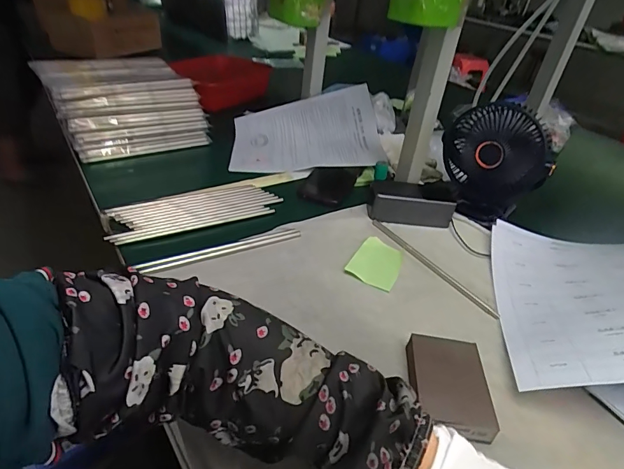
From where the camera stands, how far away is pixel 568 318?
18.42 inches

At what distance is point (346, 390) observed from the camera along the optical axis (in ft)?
0.782

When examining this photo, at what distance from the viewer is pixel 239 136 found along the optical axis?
874 millimetres

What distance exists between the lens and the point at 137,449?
1.980 feet

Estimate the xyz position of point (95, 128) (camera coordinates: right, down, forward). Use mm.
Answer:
(-387, -189, 725)

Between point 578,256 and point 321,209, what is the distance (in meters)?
0.392

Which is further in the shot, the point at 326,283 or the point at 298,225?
the point at 298,225

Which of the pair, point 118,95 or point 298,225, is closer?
point 298,225

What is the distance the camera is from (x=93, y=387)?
0.653ft

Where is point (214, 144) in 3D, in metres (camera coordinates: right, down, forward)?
(-0.206, -0.190, 0.855)

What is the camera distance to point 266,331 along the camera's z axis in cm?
25.3

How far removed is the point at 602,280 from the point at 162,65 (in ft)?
2.866

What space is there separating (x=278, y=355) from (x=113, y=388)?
3.53 inches

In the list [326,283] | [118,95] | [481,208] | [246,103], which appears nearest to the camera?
[326,283]

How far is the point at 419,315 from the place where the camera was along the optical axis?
1.598 ft

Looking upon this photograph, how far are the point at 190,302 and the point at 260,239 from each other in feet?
1.094

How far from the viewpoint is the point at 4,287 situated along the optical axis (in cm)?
19.9

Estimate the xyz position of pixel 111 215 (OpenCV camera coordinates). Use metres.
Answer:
(-0.289, -0.027, 0.587)

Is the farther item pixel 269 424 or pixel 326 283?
pixel 326 283

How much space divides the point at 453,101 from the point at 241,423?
52.30 inches

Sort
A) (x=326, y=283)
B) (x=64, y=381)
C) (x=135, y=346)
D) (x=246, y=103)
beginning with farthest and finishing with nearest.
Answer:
(x=246, y=103)
(x=326, y=283)
(x=135, y=346)
(x=64, y=381)

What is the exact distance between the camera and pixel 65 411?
0.203 m

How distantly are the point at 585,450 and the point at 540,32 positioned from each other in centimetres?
80.8
